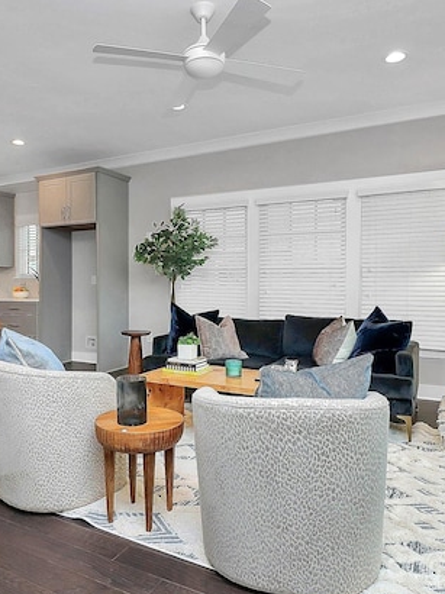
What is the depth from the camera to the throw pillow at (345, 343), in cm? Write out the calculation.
Opposite edges: (353, 322), (336, 363)
Actual size across the view ≈ 36.3 cm
Size in pixels = √((353 − 336)² + (363 − 322)²) = 44 px
Focal length ≈ 480 px
Distance from the camera = focal length × actual size ÷ size in pixels = 480 × 36.3 ÷ 44 = 396.0 cm
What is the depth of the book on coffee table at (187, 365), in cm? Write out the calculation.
Opposite edges: (165, 364), (209, 366)
Actual size across the view ≈ 33.2 cm
Size in pixels = √((209 − 165)² + (366 − 364)²) = 44 px
Distance from the camera = focal length × actual size ÷ size in pixels = 480 × 33.2 ÷ 44 = 362.2 cm
